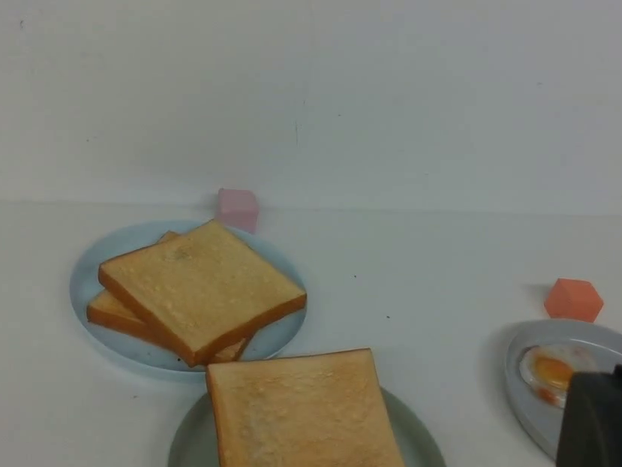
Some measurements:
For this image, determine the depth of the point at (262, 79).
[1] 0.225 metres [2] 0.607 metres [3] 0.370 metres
2
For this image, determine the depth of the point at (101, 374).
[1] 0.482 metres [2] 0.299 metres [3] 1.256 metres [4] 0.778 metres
1
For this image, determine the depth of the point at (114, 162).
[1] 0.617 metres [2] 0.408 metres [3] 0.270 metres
1
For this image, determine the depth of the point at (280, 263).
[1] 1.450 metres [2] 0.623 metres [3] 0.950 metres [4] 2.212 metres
2
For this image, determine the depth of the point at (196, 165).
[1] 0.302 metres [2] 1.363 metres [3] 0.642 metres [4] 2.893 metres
3
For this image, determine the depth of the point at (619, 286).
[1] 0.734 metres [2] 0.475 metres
1
